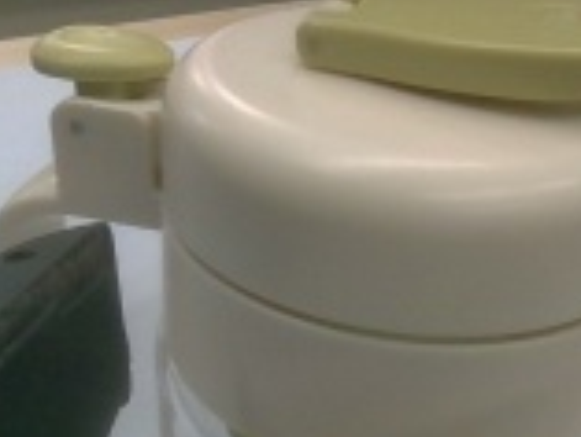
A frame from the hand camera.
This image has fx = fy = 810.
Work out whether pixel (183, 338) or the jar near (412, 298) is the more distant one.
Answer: Pixel (183, 338).
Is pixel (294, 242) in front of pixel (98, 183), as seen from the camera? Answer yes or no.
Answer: Yes.
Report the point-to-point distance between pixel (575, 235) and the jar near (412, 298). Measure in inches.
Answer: 0.8 inches.
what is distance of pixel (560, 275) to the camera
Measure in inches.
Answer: 3.8 inches.
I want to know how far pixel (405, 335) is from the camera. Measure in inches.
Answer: 3.9 inches.
